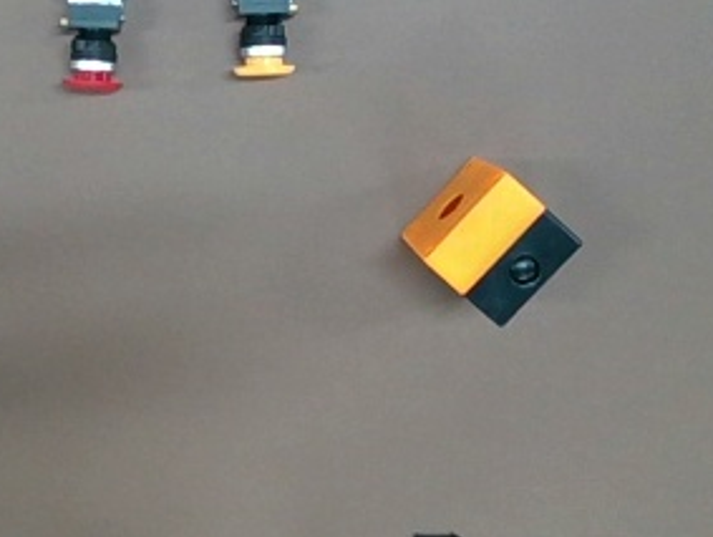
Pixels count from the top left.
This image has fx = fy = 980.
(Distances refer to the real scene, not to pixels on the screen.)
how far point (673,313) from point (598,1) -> approximately 8.6 inches
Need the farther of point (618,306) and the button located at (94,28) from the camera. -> point (618,306)
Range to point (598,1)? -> approximately 25.5 inches
